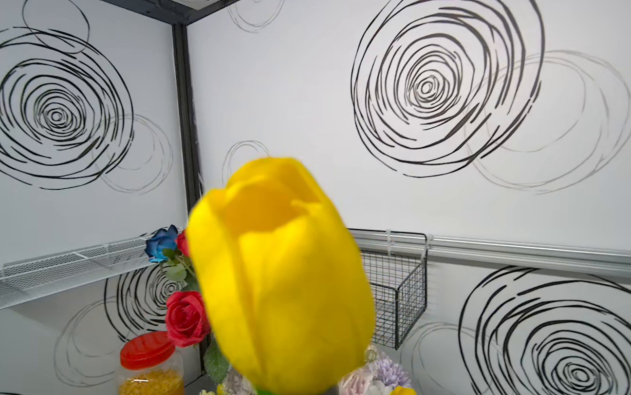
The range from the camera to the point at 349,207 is 698mm.
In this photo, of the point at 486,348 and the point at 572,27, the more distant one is the point at 486,348.
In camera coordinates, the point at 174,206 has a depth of 935mm.
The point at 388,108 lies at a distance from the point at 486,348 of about 441mm.
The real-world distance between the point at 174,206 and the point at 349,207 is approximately 535mm.
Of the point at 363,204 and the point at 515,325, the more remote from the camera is the point at 363,204.
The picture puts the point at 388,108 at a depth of 629mm.
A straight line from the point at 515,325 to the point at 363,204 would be 325mm long.
